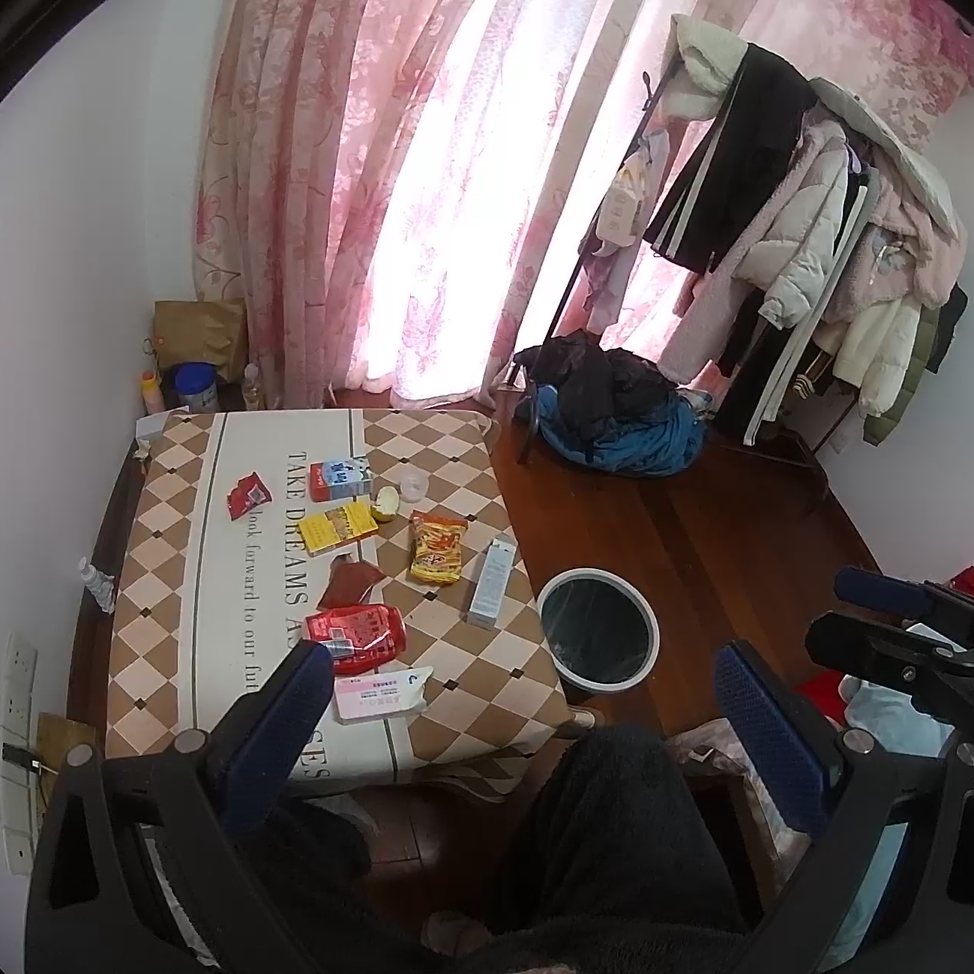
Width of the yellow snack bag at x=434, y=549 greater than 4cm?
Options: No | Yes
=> Yes
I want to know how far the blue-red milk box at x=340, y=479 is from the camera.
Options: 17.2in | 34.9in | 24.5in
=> 24.5in
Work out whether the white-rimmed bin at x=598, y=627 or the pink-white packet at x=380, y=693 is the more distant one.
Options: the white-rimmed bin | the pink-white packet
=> the white-rimmed bin
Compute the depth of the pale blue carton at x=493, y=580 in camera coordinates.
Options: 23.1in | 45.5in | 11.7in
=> 23.1in
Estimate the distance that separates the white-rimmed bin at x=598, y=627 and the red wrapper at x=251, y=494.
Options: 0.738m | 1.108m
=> 0.738m
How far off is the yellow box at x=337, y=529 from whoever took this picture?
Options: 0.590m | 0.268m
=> 0.590m
